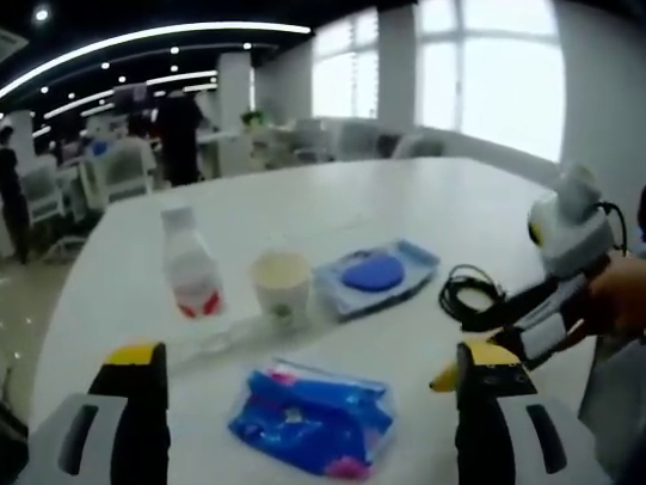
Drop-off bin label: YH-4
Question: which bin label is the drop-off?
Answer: YH-4

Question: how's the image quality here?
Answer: blurry, with overexposed windows

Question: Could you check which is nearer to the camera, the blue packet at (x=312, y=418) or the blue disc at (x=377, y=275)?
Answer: blue packet

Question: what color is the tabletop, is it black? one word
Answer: White

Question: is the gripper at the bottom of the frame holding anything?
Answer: No, its jaws are open and empty.

